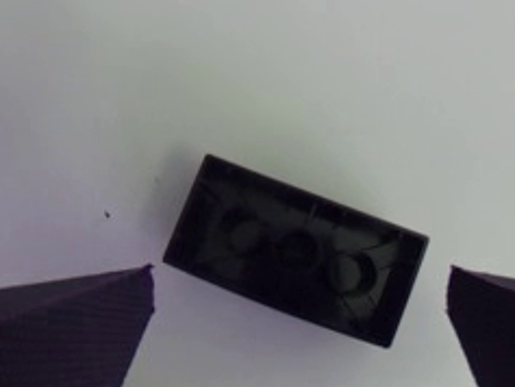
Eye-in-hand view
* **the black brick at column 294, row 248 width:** 32 millimetres
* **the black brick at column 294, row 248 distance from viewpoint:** 126 millimetres
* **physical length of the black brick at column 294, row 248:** 64 millimetres
